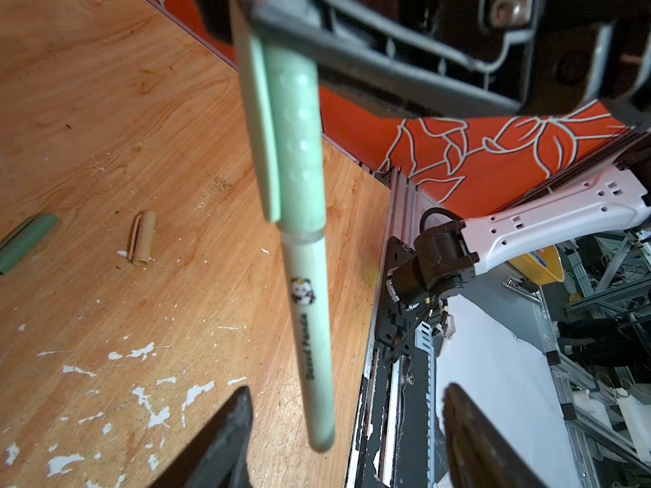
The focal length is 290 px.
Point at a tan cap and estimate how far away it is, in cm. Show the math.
Pixel: (142, 242)
Edges: (136, 264), (145, 210)
Apparent size = √((145 − 136)² + (264 − 210)²) = 55 px
Physical size ≈ 5.7 cm
Distance = focal length × physical size / apparent size = 290 × 5.7 / 55 = 30.1 cm
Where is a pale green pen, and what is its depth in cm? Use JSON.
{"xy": [307, 321], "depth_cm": 7.9}
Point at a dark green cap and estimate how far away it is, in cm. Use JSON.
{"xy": [20, 251], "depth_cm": 24.0}
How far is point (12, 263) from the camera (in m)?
0.236
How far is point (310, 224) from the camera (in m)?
0.071
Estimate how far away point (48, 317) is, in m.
0.236
